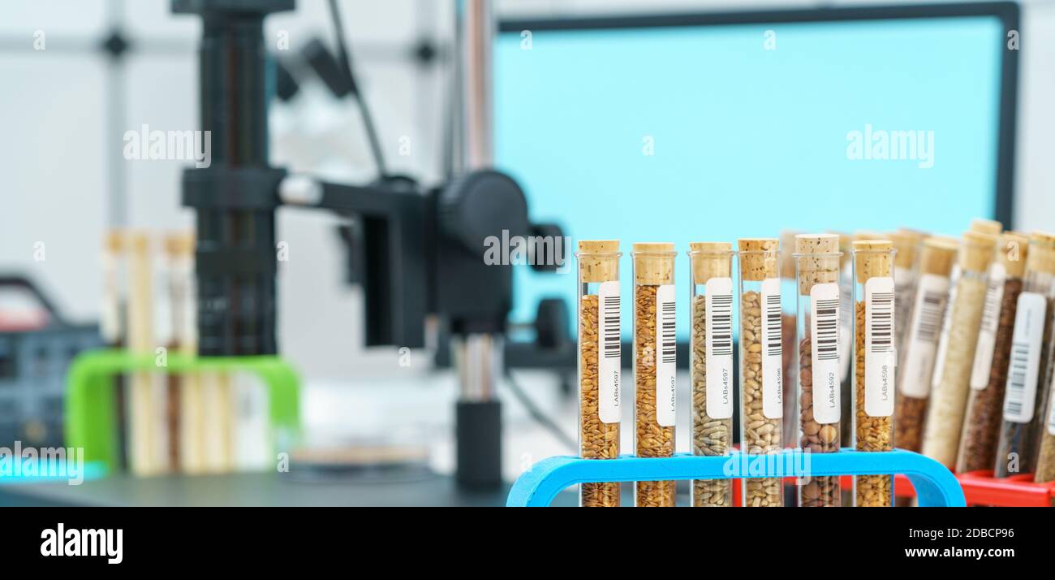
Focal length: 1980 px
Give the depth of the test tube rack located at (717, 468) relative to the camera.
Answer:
Around 79.3 cm.
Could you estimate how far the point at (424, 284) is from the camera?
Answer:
Roughly 110.2 cm from the viewpoint.
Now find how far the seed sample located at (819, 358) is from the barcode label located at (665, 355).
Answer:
6.4 cm
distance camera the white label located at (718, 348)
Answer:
Roughly 80.4 cm from the viewpoint.
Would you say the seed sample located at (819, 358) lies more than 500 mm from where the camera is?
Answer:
Yes
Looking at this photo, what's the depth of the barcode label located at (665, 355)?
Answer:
Looks like 80.5 cm.
